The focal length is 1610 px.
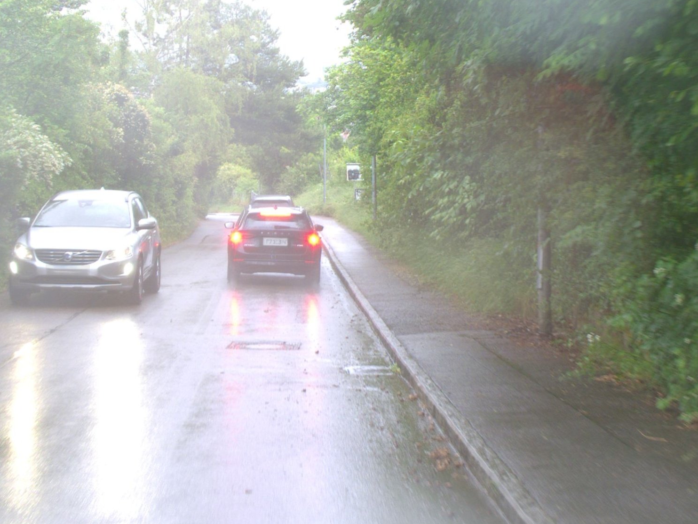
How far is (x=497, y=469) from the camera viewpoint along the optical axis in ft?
29.2

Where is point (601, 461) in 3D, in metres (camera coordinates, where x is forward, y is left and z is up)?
(9.15, -1.43, -1.12)

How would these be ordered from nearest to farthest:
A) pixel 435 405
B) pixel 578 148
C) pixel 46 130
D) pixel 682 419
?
pixel 682 419, pixel 435 405, pixel 578 148, pixel 46 130

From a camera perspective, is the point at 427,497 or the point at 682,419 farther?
the point at 682,419

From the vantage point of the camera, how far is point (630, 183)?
40.7 ft

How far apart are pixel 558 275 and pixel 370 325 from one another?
5.25 meters

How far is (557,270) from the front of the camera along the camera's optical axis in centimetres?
1672

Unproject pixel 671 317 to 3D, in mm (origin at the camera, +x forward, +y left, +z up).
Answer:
(10986, -2188, -375)

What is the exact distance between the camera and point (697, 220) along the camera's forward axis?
11.3 m

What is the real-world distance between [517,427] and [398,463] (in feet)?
3.71

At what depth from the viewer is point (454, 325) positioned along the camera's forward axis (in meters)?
19.9

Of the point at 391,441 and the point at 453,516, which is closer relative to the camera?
the point at 453,516

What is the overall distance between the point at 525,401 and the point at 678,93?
296 cm

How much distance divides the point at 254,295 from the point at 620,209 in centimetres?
1767

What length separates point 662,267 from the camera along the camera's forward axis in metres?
11.7

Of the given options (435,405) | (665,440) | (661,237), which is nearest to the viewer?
(665,440)

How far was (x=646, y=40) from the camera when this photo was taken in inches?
402

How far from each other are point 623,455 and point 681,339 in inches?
71.3

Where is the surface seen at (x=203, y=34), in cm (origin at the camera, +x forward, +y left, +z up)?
(5926, 536, 832)

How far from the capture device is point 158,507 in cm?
818

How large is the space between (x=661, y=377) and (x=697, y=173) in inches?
74.7

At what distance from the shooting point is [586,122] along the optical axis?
14.6 m
